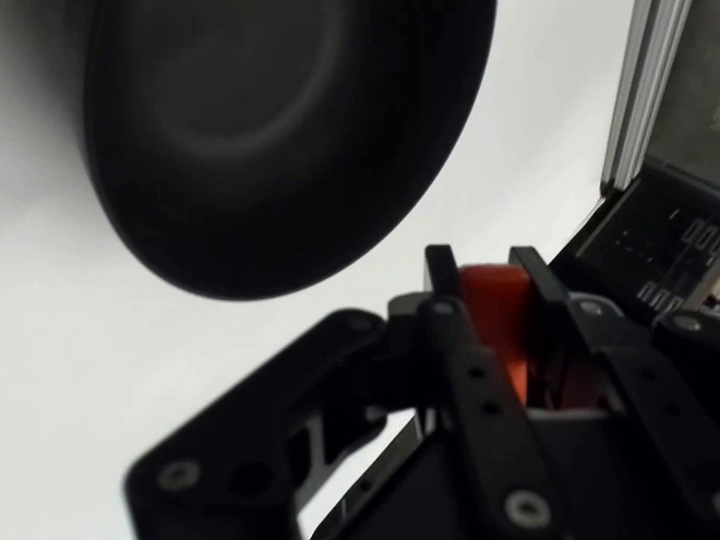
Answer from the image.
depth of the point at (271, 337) 35.9 cm
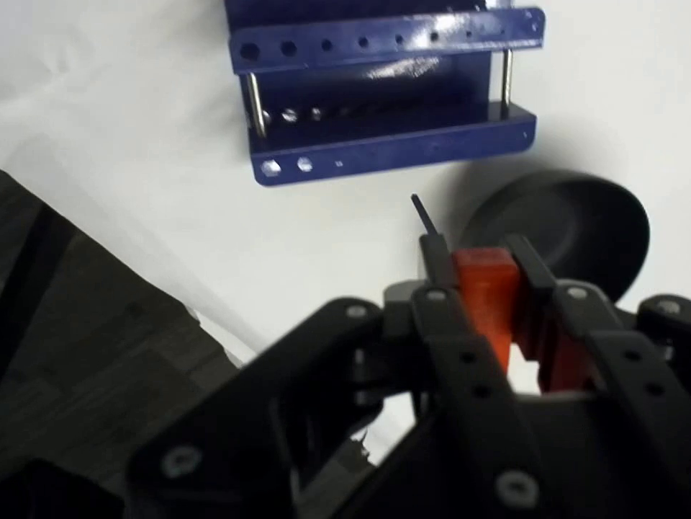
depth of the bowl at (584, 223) 44.2 cm
